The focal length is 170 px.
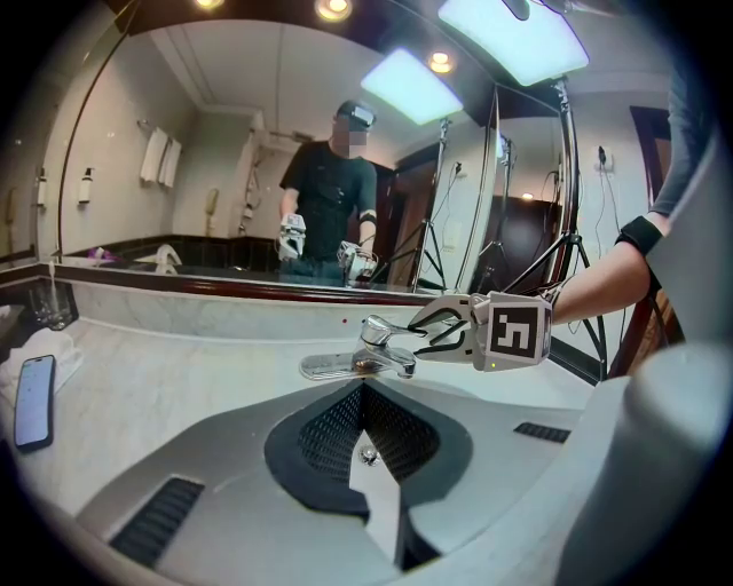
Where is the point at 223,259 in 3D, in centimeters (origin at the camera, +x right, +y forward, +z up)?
(-130.1, 135.9, 29.9)

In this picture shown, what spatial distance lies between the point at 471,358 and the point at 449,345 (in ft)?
0.13

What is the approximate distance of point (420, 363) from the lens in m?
0.39

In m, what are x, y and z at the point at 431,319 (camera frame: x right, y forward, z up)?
(0.112, 0.266, -0.047)

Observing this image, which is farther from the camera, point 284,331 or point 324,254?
point 324,254

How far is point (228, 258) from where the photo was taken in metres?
1.43

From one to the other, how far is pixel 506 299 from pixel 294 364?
13.91 inches

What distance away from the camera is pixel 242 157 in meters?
1.12

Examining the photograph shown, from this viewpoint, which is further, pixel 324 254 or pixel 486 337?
pixel 324 254

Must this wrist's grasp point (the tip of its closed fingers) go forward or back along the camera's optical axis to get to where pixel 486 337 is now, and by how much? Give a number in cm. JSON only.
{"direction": "forward", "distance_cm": 7.6}

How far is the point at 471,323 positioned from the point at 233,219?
1.92m

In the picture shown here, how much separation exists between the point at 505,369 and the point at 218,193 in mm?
1952

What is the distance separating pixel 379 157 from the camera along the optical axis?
163.4 centimetres

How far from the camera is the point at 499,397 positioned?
0.29 metres

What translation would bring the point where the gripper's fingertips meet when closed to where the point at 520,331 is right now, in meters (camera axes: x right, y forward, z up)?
(0.157, 0.029, 0.011)

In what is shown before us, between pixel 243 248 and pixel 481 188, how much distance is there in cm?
228.9

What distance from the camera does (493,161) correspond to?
2.222ft

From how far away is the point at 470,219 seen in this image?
83.9 centimetres

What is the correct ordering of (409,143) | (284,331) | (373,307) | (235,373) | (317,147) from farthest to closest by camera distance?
1. (409,143)
2. (317,147)
3. (373,307)
4. (284,331)
5. (235,373)

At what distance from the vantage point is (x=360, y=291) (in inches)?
16.20

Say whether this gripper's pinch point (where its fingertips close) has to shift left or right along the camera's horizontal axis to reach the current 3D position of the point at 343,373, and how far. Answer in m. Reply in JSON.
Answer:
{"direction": "left", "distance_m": 0.044}

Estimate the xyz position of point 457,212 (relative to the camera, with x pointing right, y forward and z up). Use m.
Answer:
(0.572, 0.902, 0.472)

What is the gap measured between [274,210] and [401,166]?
5.198 ft

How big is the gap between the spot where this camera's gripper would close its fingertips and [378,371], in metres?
0.25

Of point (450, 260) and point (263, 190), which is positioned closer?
point (450, 260)

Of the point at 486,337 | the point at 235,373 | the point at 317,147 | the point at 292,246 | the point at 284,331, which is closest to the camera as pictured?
the point at 486,337

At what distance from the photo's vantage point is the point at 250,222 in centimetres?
170.1
